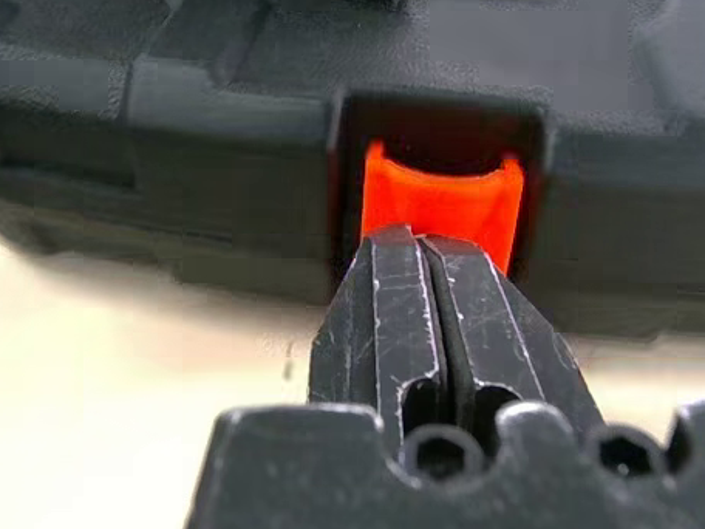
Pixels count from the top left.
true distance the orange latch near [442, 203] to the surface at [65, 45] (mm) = 78
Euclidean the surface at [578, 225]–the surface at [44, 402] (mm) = 119
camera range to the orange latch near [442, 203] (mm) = 109
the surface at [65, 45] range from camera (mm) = 117
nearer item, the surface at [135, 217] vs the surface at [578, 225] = surface at [578, 225]
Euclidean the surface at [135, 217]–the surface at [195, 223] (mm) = 14
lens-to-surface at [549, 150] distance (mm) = 102
